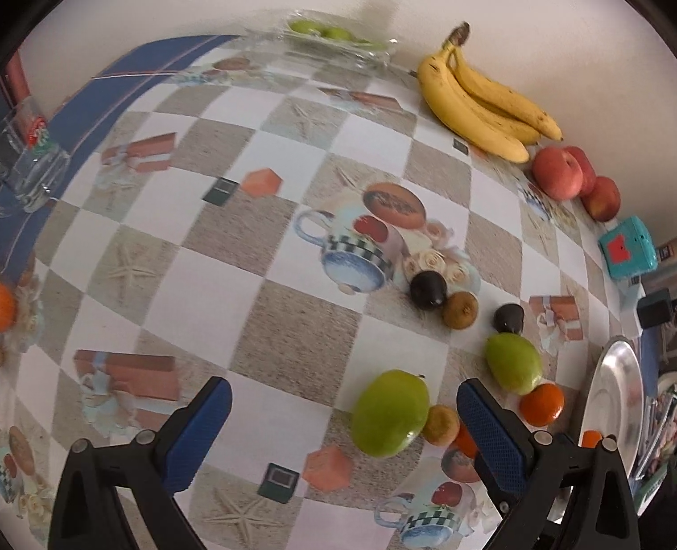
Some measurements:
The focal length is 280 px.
For this image, is pixel [456, 264] less than 490 mm away from the camera? yes
camera to pixel [258, 379] distance pls
Tell me briefly. Looking through the camera, pixel [258, 379] is about 146 mm away.
depth from camera for pixel [482, 336]
Tell me briefly. Measured from the camera, pixel [482, 336] is 182 mm away.
Say how much deeper pixel [283, 77] sits than pixel [195, 255]. Tell me briefly. From the viewpoint, pixel [283, 77] is farther than pixel [195, 255] by approximately 89 mm.
